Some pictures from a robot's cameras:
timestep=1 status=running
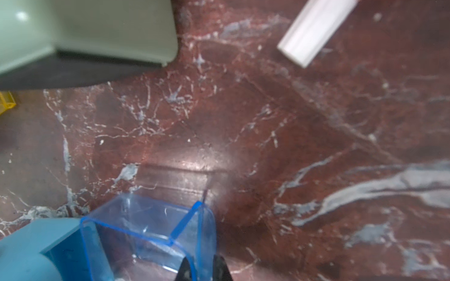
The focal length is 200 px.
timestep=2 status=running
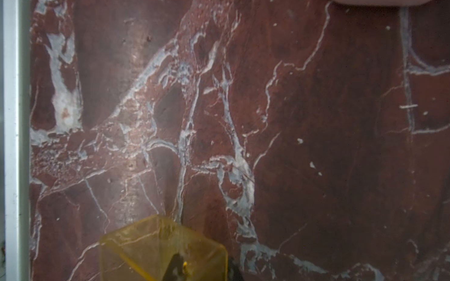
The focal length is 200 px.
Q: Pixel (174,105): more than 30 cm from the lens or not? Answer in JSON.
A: {"result": false}
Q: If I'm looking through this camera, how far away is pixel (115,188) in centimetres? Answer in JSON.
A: {"result_cm": 11.6}
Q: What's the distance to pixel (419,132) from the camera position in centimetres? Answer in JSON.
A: {"result_cm": 12.9}
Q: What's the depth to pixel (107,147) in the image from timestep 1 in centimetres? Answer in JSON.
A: {"result_cm": 10.4}
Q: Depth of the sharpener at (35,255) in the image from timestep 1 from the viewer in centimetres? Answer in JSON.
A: {"result_cm": 8.4}
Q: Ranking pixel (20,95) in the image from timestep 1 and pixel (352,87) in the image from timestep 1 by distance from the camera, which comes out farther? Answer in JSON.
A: {"result": "pixel (20,95) in the image from timestep 1"}
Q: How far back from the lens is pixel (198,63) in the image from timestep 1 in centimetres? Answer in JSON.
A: {"result_cm": 8.3}
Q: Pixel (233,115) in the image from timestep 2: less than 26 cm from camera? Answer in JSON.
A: {"result": true}
